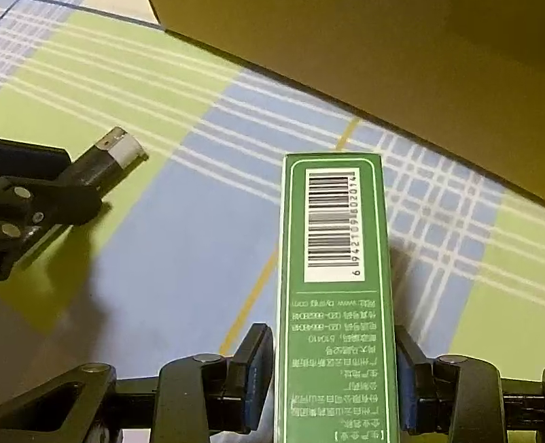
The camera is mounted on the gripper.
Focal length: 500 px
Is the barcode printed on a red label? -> No, its label is white.
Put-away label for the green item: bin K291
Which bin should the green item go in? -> The green item should go in bin K291.
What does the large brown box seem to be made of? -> Brown cardboard
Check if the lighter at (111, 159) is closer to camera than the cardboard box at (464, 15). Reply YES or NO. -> NO
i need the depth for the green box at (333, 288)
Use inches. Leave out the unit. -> 4.6
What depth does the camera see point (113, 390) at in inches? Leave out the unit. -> 3.4
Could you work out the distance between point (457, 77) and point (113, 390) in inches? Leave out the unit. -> 5.9
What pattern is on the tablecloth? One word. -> Plaid
